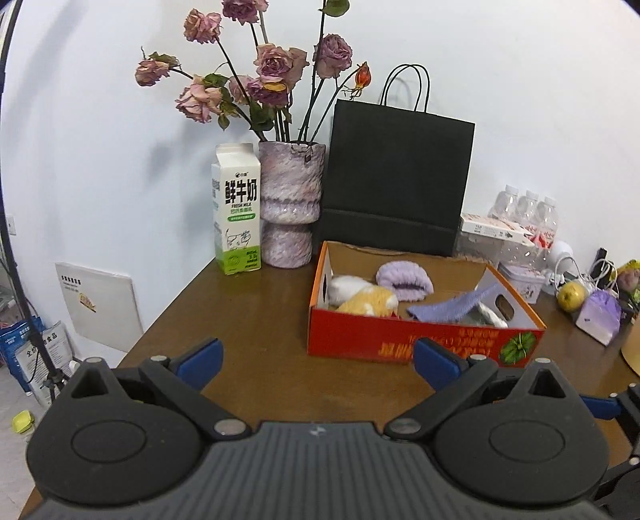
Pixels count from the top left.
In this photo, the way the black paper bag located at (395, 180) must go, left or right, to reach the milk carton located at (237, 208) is left.
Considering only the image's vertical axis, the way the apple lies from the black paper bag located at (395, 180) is down.
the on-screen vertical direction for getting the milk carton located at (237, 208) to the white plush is down
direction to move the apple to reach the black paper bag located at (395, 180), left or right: left
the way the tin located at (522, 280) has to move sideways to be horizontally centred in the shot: left.
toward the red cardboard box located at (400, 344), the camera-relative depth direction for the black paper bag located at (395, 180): closer
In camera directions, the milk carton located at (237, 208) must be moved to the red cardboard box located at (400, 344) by 24 centimeters right, 19 centimeters down and 15 centimeters back.
